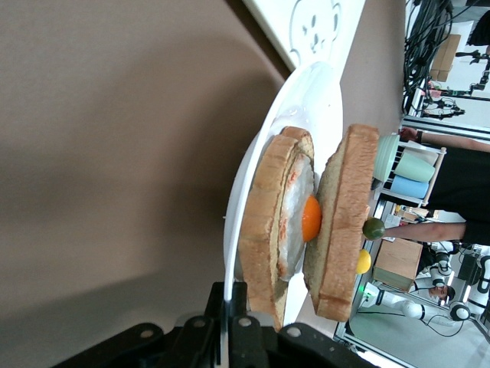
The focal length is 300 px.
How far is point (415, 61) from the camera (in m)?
0.955
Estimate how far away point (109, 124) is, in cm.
13.0
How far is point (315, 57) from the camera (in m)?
0.292
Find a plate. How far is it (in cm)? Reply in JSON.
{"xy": [307, 103], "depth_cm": 22.0}
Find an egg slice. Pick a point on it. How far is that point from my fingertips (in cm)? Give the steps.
Where the fingertips would meet: at (229, 299), depth ≈ 16.4 cm
Egg slice: at (300, 183), depth ≈ 17.8 cm
Forward = object depth - fingertip depth = 17.8 - 16.4 = 1.4 cm
Right of the fingertips ≈ 4.2 cm
Down from the fingertips ≈ -6.5 cm
Distance = √(forward² + right² + down²) = √(1.4² + 4.2² + (-6.5)²) = 7.9 cm
